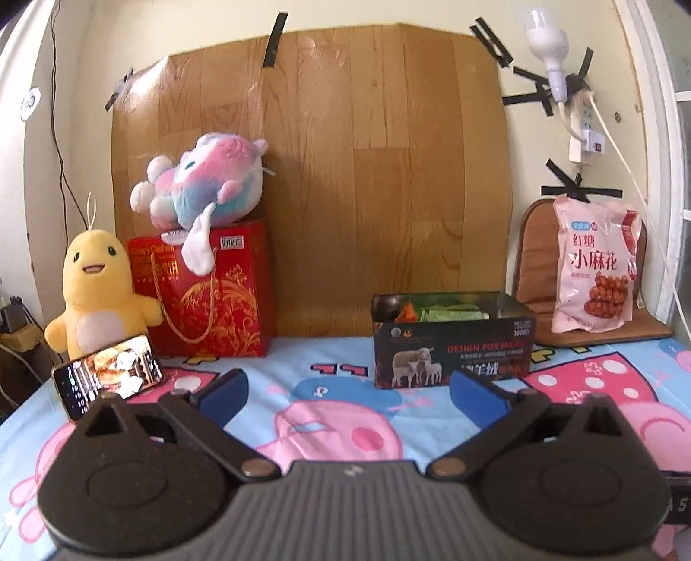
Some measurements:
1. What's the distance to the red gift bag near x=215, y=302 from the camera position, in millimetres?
Depth: 435 mm.
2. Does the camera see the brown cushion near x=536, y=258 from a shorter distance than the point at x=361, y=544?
No.
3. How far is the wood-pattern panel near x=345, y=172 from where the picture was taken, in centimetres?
It's roughly 48.7 cm from the lens.
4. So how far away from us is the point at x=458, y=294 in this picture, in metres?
About 0.460 m.
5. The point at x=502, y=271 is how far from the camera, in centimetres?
The camera is 54.3 cm from the point at x=502, y=271.
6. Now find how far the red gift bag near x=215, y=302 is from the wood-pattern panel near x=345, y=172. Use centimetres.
~28.2 cm
